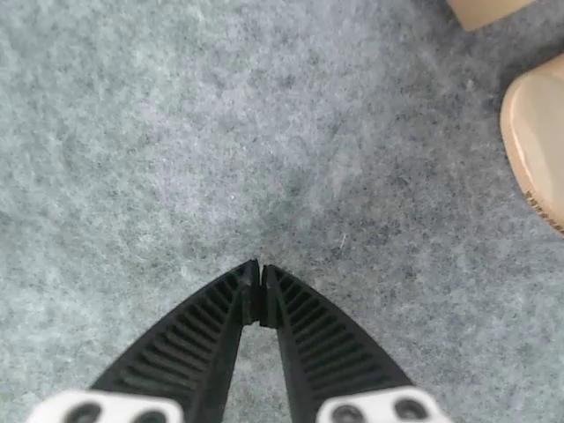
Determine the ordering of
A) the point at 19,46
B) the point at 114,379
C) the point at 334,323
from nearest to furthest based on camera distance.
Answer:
1. the point at 114,379
2. the point at 334,323
3. the point at 19,46

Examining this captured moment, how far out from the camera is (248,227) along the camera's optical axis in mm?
140

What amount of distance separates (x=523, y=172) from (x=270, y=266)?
0.094 metres

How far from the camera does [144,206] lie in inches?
5.42

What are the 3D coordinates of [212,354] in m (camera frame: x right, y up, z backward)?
(-0.017, -0.032, -0.090)

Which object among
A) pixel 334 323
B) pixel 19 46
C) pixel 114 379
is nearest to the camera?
pixel 114 379

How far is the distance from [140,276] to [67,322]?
30 millimetres

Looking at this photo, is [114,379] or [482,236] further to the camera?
[482,236]

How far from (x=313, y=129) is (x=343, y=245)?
0.043m

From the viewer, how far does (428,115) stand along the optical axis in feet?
0.461

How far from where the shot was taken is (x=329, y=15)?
0.136 meters

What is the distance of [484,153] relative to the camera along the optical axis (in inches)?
5.62

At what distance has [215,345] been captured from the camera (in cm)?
9.3

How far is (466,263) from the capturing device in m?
0.146

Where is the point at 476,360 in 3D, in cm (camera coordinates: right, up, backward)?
(6.9, -5.6, -14.9)

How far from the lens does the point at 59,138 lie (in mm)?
134

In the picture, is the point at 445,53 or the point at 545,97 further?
the point at 445,53

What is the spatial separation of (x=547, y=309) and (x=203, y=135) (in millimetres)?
142

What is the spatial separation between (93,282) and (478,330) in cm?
13.9

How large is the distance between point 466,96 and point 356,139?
42mm

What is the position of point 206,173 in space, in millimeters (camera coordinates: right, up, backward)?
(-29, 14, -138)

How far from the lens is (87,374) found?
0.459ft

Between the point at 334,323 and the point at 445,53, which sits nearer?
the point at 334,323
